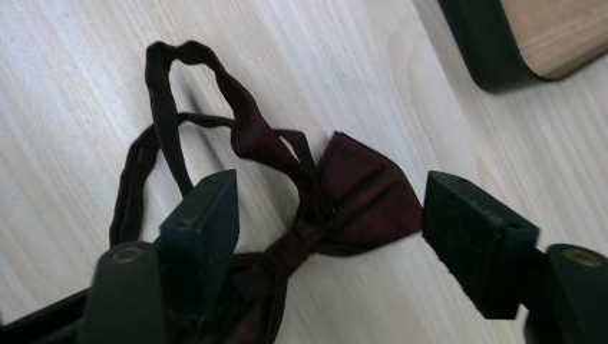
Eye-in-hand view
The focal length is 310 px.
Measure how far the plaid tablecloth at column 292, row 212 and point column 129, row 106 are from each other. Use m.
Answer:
I can't tell, because I don't see any plaid tablecloth.
Locate a thin looped strap and estimate the distance from the camera (m).
Answer:
column 168, row 129, 0.133 m
Depth reading at point column 126, row 189, in m?
Answer:
0.134 m from the camera.
What's the as-the-crow-flies distance from point column 144, row 125 to point column 486, row 20, in m?
Answer:
They're about 0.161 m apart.
Where in the image can you see the light wooden table?
Answer:
column 65, row 65
